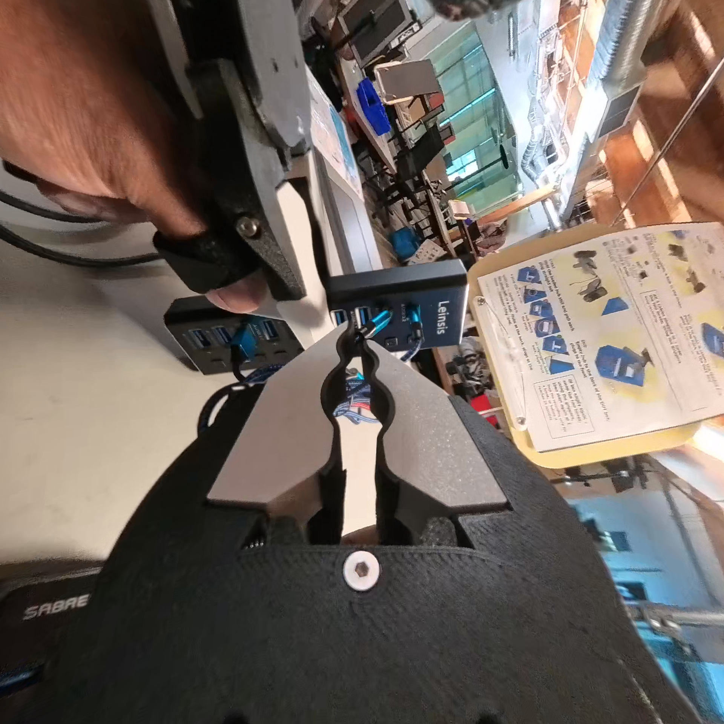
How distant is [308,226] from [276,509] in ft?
0.372

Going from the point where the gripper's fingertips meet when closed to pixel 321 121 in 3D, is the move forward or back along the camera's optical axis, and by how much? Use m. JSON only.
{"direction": "forward", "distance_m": 0.411}

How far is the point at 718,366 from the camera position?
16.55 inches

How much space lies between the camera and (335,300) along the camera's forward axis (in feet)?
0.529

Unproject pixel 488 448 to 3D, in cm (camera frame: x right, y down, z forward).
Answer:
(3.3, 2.2, 7.9)

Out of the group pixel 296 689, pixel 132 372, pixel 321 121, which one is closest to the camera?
pixel 296 689

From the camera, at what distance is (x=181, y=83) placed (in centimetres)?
8.3

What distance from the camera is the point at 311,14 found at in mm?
1569

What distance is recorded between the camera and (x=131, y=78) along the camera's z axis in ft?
0.279

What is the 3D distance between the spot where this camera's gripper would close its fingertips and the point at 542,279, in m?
0.434

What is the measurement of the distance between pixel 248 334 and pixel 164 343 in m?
0.062

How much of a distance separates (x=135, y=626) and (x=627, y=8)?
14.041 feet

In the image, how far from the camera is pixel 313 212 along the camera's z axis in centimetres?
15.3

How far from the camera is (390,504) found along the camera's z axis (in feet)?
0.252

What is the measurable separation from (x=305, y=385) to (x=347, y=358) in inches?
1.22

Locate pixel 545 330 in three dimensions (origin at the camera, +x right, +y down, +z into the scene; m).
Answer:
(0.277, -0.047, 0.457)

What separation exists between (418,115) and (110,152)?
5.553 meters

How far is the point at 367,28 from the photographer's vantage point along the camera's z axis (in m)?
1.520

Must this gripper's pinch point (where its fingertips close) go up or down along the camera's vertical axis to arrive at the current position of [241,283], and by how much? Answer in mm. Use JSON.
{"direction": "up", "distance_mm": 20}

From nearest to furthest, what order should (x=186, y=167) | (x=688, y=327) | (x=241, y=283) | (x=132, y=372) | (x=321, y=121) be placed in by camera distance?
(x=186, y=167)
(x=241, y=283)
(x=132, y=372)
(x=688, y=327)
(x=321, y=121)

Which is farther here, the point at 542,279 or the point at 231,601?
the point at 542,279

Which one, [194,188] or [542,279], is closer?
[194,188]

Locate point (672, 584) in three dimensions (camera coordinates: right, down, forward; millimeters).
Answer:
(4540, 3254, 4446)

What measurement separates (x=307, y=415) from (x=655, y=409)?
1.698ft

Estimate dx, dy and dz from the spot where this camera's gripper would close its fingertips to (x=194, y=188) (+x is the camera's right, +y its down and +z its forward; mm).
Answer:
(-55, -45, -52)

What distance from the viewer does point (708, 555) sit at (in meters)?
4.290

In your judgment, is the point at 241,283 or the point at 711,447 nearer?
the point at 241,283
